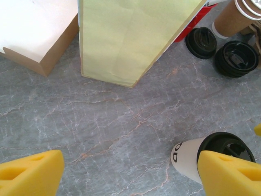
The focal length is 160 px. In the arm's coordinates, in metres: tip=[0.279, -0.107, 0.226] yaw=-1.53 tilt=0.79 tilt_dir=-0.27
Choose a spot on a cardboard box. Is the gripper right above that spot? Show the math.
Cardboard box: pixel (36, 28)
Where the gripper would land: (97, 150)
Error right in the picture ~ -0.123 m
Error up in the picture ~ 0.216 m
Picture right, in the arm's axes = (cos(yaw), sin(yaw)) = (cos(-1.53), sin(-1.53)) = (0.041, -0.999)
Picture up, in the arm's axes = (-sin(yaw), cos(yaw)) = (0.999, 0.041)
Move = error right * picture right + error up * picture up = -0.123 * (0.041, -0.999) + 0.216 * (0.999, 0.041) = (0.211, 0.132) m
Goal = tip + move = (0.279, -0.107) + (0.211, 0.132) = (0.490, 0.025) m
Length of the move = sqrt(0.211**2 + 0.132**2) = 0.249 m
Lined up (within 0.02 m)? 0.249 >= 0.02, so no
